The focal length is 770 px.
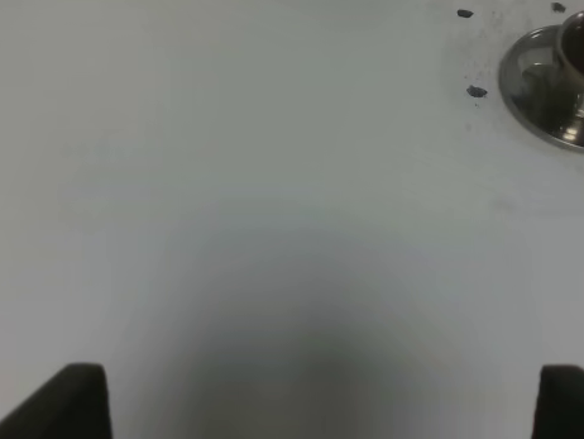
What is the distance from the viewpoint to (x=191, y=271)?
365 mm

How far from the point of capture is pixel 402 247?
0.38m

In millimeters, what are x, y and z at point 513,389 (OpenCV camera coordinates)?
(98, 75, 345)

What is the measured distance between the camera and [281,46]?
438 mm

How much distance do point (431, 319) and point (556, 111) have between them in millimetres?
142

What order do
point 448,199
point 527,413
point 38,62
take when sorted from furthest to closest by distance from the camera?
1. point 38,62
2. point 448,199
3. point 527,413

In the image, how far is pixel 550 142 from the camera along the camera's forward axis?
41.6cm

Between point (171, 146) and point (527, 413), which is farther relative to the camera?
point (171, 146)

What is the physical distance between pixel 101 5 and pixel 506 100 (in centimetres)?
23.7

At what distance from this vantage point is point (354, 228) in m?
0.38

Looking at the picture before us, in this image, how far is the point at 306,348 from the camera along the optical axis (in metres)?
0.35

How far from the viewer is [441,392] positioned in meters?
0.34

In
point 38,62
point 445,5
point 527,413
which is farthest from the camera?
point 445,5

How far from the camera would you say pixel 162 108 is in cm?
41.1

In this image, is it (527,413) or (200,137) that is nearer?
(527,413)

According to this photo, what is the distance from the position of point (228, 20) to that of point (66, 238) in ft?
0.53

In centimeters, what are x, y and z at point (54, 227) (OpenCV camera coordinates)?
(-11.4, 0.4, 37.2)

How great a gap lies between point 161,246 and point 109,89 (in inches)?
3.97

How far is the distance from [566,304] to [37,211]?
0.26 meters

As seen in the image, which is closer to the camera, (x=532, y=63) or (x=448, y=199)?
(x=448, y=199)

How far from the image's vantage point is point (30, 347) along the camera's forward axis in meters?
0.34

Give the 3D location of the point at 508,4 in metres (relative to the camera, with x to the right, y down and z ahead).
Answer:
(0.133, -0.132, 0.469)

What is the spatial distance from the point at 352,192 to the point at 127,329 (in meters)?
0.13
